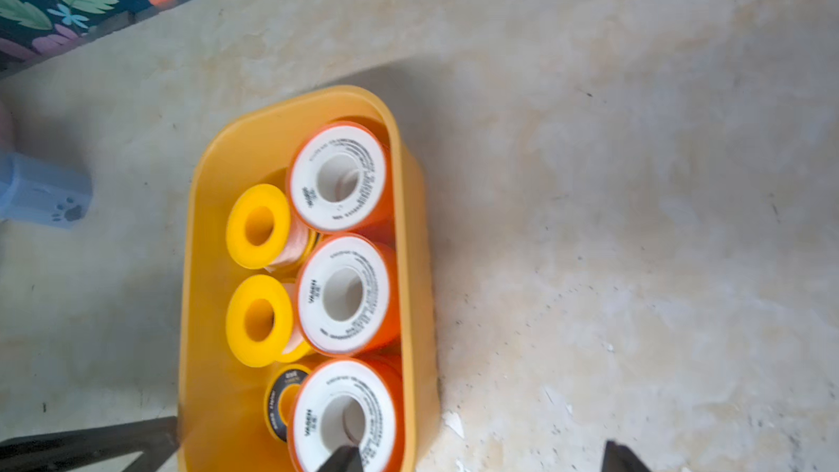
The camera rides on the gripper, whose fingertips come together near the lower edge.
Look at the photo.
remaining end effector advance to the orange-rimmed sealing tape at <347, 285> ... 13 cm
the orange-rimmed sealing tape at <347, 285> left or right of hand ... Left
